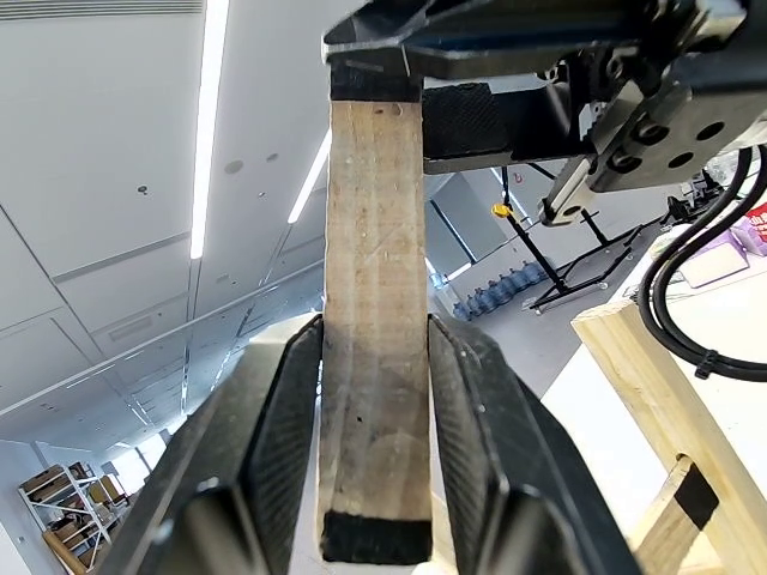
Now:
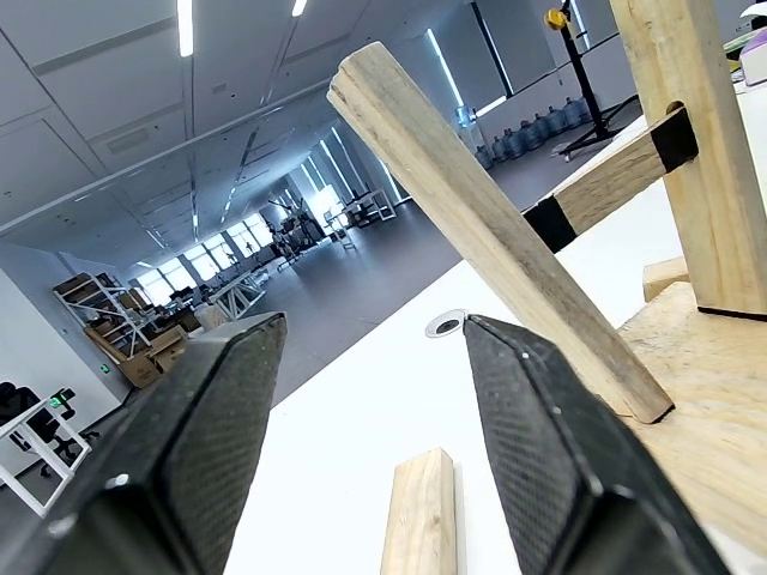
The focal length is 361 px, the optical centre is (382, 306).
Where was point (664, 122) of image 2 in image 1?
[683, 484]
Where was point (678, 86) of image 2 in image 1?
[683, 445]
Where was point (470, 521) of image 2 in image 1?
out of view
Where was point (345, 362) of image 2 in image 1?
out of view
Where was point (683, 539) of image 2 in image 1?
on the gripper
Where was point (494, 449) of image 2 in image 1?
on the gripper
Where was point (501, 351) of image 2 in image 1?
on the gripper
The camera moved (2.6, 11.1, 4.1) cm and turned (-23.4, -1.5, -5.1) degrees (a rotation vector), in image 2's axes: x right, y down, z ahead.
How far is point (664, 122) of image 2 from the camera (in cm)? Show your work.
Same point in image 1: (683, 484)
Lens distortion: small
Without the rotation = (683, 484) rotated by (23.4, 1.5, 5.1) degrees = (654, 349)
Shift in y = 349 - 122 = 227 px
Pixels from centre = 349 - 306 = 43 px
Depth = (focal length * move down - pixels from centre * move ahead) / shift = (361 * 11.1 - 43 * 4.1) / 227 = (4007.1 - 176.3) / 227 = 3830.8 / 227 = 16.9 cm
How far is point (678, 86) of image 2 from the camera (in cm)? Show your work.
Same point in image 1: (683, 445)
Lens distortion: small
Without the rotation = (683, 445) rotated by (23.4, 1.5, 5.1) degrees = (668, 317)
Shift in y = 317 - 86 = 231 px
Pixels from centre = 317 - 306 = 11 px
Depth = (focal length * move down - pixels from centre * move ahead) / shift = (361 * 11.1 - 11 * 4.1) / 231 = (4007.1 - 45.1) / 231 = 3962 / 231 = 17.2 cm
